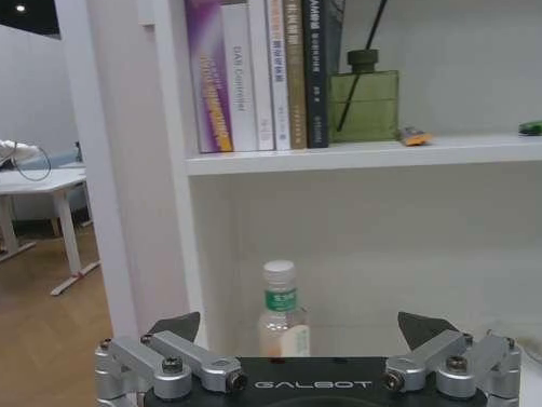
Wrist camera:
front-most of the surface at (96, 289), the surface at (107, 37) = surface at (107, 37)
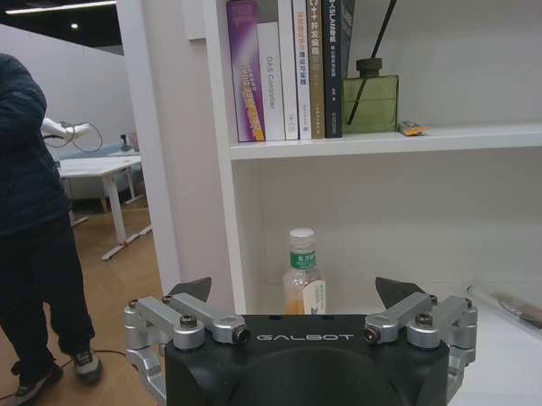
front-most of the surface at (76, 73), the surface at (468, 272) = surface at (468, 272)
